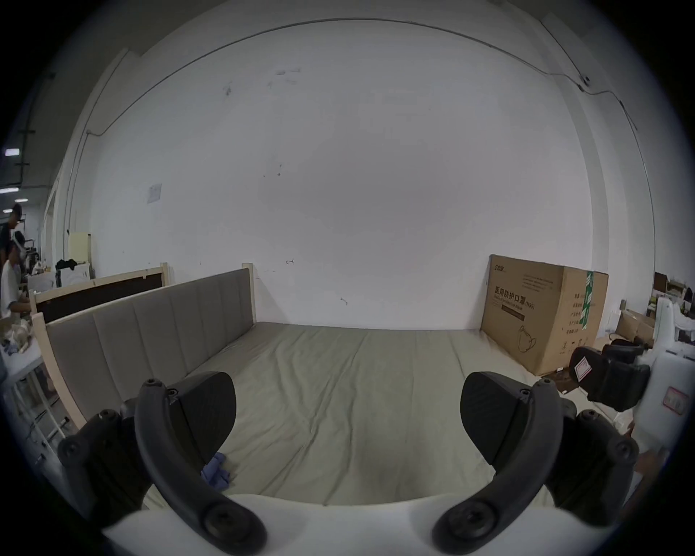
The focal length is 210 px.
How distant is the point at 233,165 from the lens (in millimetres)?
1115

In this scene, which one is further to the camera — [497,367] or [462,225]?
[462,225]

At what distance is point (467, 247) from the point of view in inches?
43.79

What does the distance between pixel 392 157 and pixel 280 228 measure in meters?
0.794

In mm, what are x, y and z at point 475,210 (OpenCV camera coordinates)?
(783, -425, 1068)

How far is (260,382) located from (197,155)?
1.631 meters

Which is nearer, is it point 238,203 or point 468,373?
point 468,373

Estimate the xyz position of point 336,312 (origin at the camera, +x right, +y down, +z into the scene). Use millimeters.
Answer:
(-71, 199, 1225)

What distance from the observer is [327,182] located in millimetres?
1108

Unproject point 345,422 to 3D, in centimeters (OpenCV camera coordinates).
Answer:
(-0.7, 41.2, 50.0)

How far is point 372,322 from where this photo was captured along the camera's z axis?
122.0 cm

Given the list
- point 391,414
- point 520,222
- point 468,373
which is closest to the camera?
point 391,414

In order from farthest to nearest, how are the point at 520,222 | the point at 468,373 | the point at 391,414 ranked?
1. the point at 520,222
2. the point at 468,373
3. the point at 391,414

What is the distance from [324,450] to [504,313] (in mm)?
1109

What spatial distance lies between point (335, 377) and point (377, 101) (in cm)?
155.5

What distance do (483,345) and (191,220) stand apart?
2.073m

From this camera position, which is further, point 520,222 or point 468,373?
point 520,222

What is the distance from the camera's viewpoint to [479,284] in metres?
1.142

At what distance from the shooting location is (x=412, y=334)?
113.4cm

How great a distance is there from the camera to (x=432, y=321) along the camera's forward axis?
1198 mm

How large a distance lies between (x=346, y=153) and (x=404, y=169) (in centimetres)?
35.2

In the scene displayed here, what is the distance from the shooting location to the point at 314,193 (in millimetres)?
1122

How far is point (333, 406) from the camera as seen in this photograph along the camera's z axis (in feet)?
1.851
